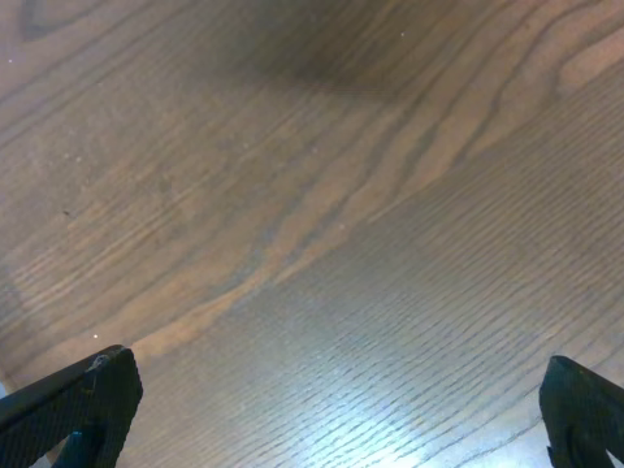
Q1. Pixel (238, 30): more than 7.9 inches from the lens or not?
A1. Yes

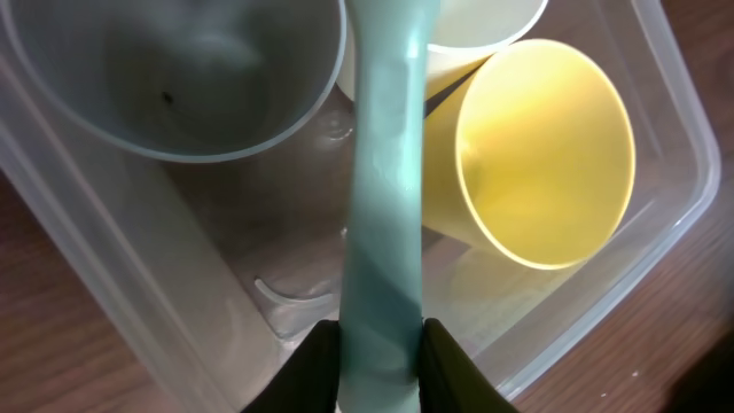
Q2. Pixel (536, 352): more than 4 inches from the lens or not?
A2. Yes

